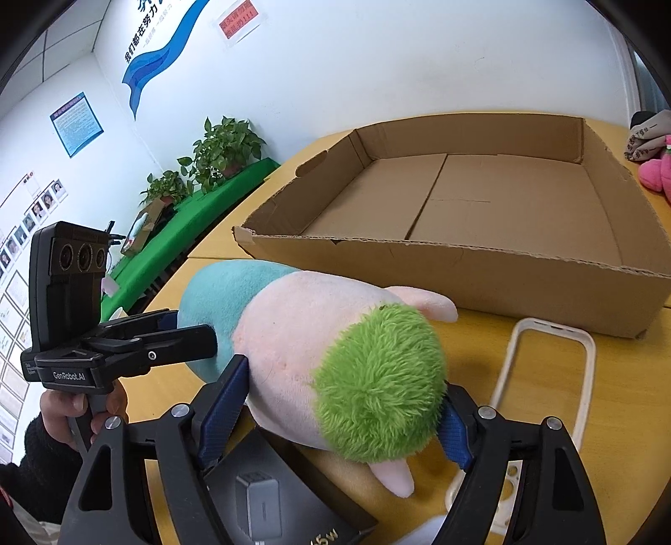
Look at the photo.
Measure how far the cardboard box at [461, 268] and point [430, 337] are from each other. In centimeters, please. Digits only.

7.8

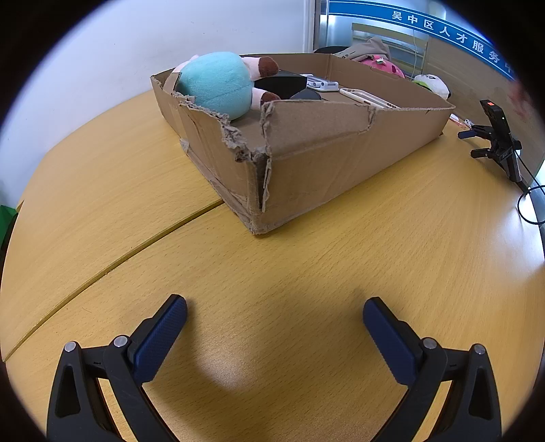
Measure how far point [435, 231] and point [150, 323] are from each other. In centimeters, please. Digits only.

22.1

